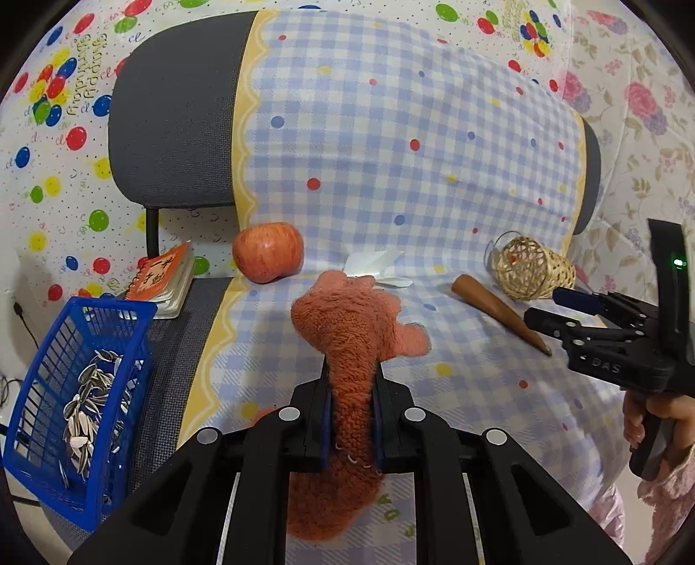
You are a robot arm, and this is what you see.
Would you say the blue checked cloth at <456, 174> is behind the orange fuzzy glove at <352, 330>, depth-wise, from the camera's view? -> yes
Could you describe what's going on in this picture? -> Black gripper jaws are around a fuzzy orange item on a dark grey seat draped with a blue and white checked cloth. An apple, a small stack of books, a brown tapered object, a round woven object and a blue basket of small metallic-looking pieces are arranged around it. A hand holds another black device on the right, and the background has colourful balloon and floral patterns.
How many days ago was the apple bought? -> I can't tell from the photo when the apple was bought.
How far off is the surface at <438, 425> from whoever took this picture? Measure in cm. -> Close to 7.1 cm.
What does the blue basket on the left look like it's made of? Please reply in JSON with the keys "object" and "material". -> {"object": "blue basket", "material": "plastic"}
